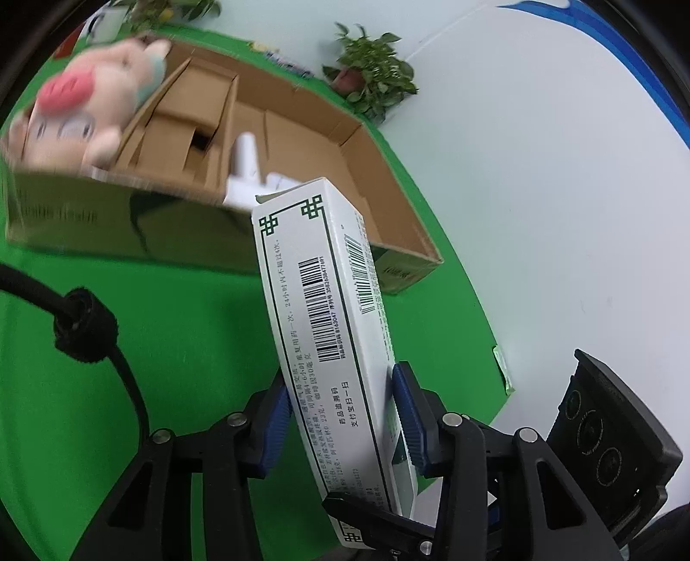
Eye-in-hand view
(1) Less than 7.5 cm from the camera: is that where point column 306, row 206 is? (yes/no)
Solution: No.
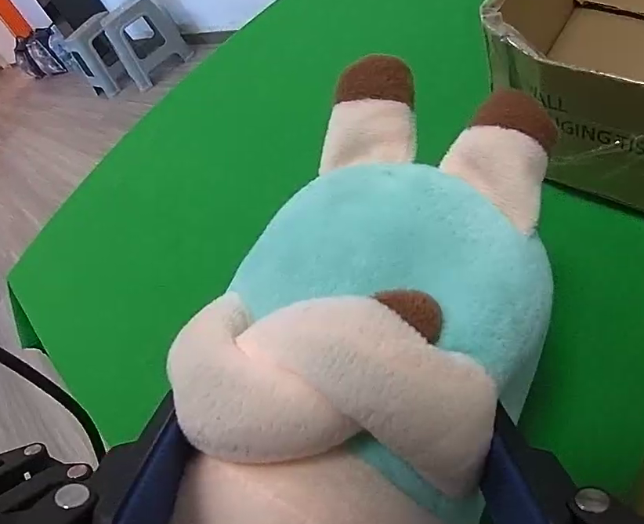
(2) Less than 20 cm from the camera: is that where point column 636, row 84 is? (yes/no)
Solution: Yes.
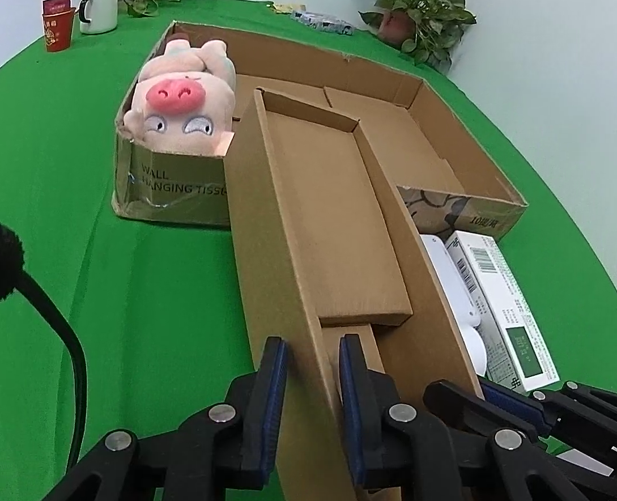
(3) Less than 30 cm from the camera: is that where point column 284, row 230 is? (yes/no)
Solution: Yes.
